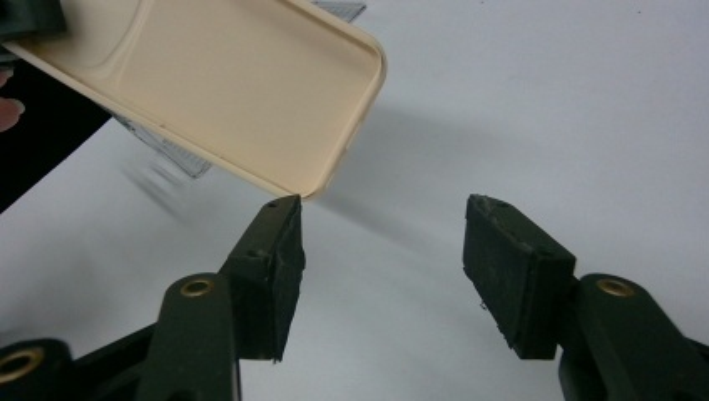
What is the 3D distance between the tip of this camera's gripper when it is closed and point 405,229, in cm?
9.7

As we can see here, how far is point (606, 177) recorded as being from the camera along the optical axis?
0.592ft

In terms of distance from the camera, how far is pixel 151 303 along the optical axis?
0.811 feet

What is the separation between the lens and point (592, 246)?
164mm

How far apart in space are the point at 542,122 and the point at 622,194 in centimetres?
6.2

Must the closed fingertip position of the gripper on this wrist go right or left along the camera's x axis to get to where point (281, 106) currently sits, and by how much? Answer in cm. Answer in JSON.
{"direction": "left", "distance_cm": 4.1}

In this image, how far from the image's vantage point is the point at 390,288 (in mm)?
190

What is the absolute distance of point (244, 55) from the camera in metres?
0.160

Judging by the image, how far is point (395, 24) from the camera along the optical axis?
1.105 ft

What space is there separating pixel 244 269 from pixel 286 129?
103 millimetres

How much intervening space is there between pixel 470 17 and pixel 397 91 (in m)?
0.095

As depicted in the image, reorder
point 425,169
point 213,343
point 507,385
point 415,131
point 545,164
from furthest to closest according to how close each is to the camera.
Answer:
point 415,131 > point 425,169 > point 545,164 > point 507,385 > point 213,343

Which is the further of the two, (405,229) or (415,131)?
(415,131)

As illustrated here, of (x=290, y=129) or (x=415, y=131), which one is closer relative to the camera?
(x=290, y=129)

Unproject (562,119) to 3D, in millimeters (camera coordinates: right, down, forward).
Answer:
(121, -47, 209)

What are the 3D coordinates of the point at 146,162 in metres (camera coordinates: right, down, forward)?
(-0.206, -0.037, 0.359)

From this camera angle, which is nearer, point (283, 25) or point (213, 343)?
point (213, 343)

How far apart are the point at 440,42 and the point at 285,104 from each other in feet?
0.615

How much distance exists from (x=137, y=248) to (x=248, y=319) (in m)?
0.262

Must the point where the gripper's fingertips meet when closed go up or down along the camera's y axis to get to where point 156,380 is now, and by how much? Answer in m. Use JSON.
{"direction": "down", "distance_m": 0.018}

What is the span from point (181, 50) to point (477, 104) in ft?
0.583

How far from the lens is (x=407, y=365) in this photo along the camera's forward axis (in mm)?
165

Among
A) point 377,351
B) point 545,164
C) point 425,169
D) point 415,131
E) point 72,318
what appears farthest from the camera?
point 72,318

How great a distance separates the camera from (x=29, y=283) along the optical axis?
12.41 inches

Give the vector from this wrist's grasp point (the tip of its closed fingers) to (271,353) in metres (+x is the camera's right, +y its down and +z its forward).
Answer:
(-0.026, 0.025, -0.038)

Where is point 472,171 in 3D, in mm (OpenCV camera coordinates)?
(69, -17, 212)

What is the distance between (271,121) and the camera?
16.4 centimetres
